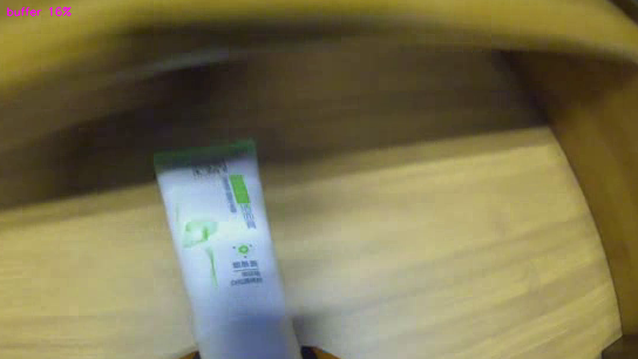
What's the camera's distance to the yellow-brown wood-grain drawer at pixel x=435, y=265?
0.195 meters
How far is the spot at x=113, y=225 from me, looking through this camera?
0.180 meters
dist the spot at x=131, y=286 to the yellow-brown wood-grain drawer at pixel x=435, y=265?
0.158 meters
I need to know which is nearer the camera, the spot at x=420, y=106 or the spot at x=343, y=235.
the spot at x=343, y=235
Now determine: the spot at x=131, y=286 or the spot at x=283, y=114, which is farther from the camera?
the spot at x=283, y=114
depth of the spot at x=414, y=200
0.212 meters
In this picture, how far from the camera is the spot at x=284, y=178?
0.208 meters
